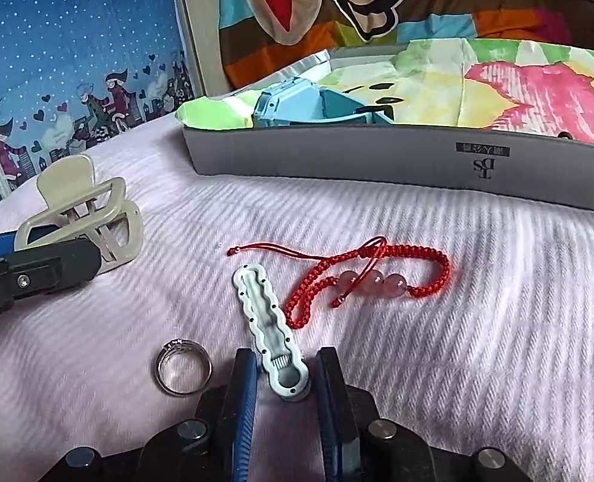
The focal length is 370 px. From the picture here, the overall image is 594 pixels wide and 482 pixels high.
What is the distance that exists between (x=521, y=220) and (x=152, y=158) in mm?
218

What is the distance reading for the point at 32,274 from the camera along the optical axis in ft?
0.354

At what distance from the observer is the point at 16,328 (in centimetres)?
11.8

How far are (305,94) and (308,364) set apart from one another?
0.553 feet

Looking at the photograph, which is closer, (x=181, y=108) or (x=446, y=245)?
(x=446, y=245)

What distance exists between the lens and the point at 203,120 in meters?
0.237

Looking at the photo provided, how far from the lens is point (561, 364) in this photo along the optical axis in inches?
3.08

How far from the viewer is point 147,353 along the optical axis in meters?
0.123

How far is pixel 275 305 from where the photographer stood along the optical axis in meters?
0.125

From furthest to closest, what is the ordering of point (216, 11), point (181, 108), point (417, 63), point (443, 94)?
point (216, 11) > point (417, 63) > point (443, 94) > point (181, 108)

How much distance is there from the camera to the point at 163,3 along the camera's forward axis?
0.942 m

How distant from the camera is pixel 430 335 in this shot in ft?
0.326

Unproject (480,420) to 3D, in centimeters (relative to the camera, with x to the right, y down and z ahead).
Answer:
(4.7, 4.4, 7.6)

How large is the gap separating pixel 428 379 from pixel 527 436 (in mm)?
33

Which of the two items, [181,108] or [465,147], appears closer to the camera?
[465,147]

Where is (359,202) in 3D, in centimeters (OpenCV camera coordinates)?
(2.7, -1.7, 15.8)

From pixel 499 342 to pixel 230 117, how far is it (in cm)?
23.3
